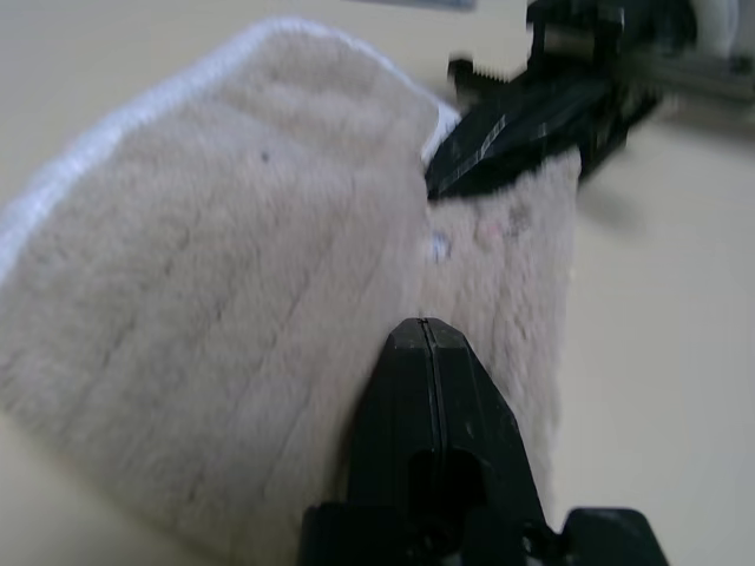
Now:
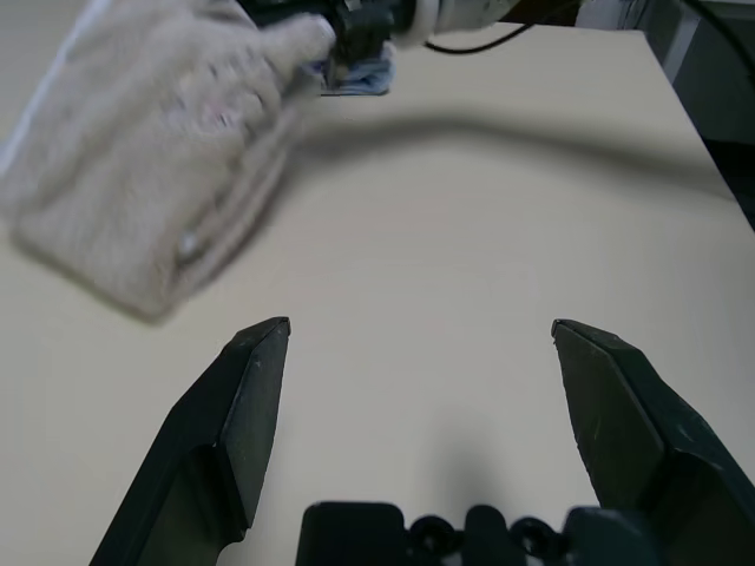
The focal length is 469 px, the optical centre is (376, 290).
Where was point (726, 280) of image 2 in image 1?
out of view
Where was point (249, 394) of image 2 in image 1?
on the gripper
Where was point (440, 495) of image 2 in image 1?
out of view
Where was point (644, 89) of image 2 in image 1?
out of view
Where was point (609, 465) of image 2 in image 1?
on the gripper
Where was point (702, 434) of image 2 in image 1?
on the gripper
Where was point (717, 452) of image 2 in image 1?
on the gripper
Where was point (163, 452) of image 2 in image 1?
on the gripper
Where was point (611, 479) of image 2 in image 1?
on the gripper
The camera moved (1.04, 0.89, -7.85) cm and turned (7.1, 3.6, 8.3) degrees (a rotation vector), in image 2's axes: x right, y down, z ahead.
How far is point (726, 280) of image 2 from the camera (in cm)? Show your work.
Match in image 1: out of view, so can't triangulate
Estimated depth: about 25.5 cm
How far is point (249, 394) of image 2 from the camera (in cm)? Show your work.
Match in image 1: it moves with the camera, so can't triangulate
Estimated depth: about 9.2 cm
